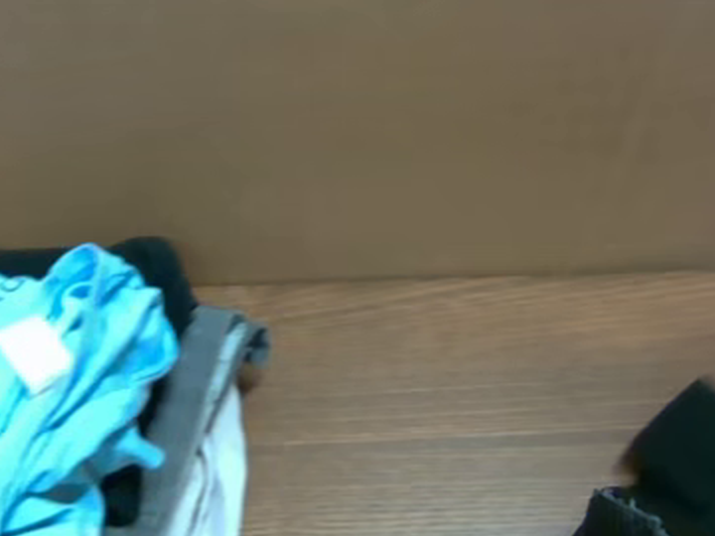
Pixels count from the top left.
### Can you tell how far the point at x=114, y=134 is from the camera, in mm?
463mm

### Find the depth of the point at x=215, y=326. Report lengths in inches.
17.2in

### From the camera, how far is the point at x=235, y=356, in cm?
44.7cm

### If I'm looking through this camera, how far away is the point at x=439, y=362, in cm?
55.2cm

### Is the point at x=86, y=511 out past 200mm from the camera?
yes

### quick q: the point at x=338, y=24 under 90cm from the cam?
yes

